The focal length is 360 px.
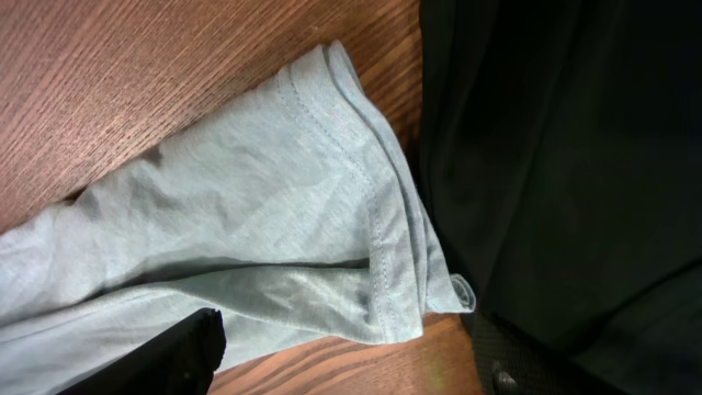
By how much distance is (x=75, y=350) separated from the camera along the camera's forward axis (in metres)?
0.226

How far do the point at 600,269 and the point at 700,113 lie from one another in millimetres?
83

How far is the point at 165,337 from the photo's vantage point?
7.2cm

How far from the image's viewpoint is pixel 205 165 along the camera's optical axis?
166mm

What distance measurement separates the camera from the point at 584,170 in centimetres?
16.2

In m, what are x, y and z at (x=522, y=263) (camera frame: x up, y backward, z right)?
(-0.035, -0.186, 0.092)

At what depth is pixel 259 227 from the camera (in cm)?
18.3

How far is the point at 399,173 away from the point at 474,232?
45 millimetres

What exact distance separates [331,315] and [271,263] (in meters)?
0.043

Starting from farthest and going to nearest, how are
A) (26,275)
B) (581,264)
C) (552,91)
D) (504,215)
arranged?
(26,275)
(581,264)
(504,215)
(552,91)

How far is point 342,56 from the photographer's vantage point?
13.4 cm

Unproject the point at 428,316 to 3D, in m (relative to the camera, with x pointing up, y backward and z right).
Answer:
(-0.073, -0.214, 0.049)

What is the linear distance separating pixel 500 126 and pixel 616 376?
15.9 centimetres

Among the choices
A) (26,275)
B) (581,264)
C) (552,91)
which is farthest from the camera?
(26,275)

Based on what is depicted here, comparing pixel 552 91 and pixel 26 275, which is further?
pixel 26 275

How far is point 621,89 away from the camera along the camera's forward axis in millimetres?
145

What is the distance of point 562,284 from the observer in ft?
0.627

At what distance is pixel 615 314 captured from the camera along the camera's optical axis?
19.6 centimetres

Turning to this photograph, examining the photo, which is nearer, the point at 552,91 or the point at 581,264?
the point at 552,91

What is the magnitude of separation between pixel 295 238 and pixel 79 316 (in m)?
0.143

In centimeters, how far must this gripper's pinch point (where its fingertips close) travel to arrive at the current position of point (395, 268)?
7.8

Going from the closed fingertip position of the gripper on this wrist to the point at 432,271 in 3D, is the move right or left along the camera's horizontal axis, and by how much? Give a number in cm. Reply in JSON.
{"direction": "right", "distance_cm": 4.1}

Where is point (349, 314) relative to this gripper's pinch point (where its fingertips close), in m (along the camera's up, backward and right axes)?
(-0.029, -0.096, 0.001)

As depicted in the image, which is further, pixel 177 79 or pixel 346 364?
pixel 346 364

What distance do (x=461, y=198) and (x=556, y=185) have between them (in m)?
0.049

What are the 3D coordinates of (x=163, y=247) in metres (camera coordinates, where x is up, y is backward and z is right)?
(-0.027, -0.189, -0.098)

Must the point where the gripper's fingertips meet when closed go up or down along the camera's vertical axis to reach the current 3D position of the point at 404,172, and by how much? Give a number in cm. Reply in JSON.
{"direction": "up", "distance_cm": 4.5}
